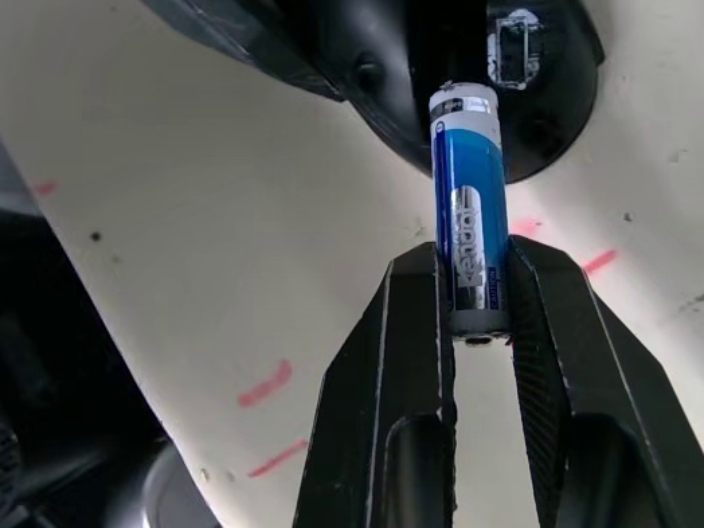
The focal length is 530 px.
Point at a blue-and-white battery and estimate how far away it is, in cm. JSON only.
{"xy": [464, 109], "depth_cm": 10.4}
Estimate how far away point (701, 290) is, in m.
0.135
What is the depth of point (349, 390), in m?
0.063
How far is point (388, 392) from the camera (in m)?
0.062
